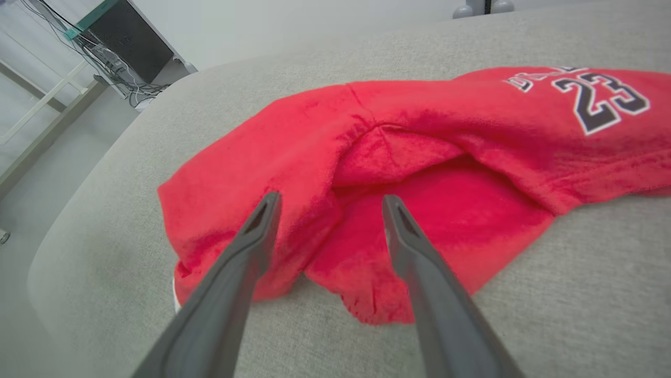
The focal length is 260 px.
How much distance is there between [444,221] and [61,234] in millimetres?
518

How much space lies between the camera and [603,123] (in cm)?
11.2

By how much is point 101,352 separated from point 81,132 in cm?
235.5

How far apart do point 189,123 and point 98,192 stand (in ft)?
0.578

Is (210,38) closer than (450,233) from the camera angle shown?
No

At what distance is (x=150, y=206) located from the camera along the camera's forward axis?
29.1 cm

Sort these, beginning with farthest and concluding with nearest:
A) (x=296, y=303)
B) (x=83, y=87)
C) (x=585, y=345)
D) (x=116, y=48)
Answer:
(x=83, y=87) → (x=116, y=48) → (x=296, y=303) → (x=585, y=345)

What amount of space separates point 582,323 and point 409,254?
0.338 ft

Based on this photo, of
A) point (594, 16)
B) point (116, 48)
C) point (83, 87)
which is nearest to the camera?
point (594, 16)

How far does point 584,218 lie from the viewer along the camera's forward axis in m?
0.129

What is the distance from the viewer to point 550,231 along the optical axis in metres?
0.132

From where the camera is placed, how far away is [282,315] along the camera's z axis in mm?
166

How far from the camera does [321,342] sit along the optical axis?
0.489ft

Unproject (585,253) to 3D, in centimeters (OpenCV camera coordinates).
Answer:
(12.5, 3.4, 12.1)

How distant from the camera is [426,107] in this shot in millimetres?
134

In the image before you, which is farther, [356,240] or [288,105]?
[288,105]

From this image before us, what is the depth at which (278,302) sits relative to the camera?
172 millimetres

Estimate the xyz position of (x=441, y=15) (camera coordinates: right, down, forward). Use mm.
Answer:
(224, -355, 525)

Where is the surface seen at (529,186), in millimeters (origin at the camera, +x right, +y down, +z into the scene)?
(104, 0, 133)

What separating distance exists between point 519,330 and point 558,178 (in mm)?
79

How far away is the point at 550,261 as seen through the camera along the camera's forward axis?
0.410ft

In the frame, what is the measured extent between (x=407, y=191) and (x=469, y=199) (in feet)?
0.121
